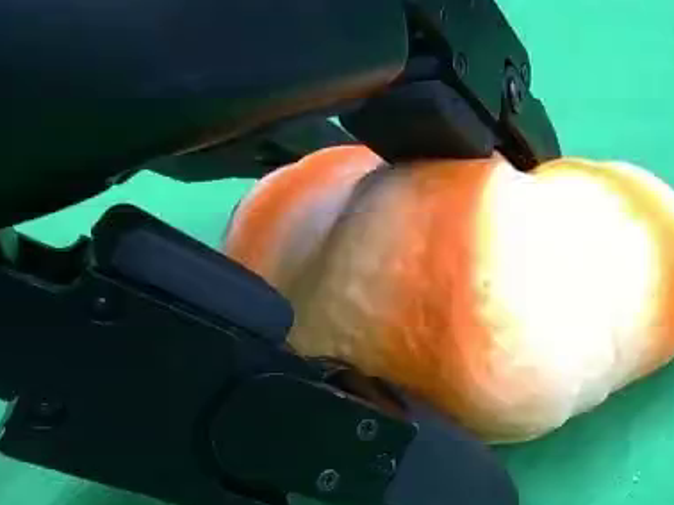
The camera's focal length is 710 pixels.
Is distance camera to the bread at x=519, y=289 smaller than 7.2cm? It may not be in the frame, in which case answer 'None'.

no

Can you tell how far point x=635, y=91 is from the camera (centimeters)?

26.5

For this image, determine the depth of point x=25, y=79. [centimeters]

6.2

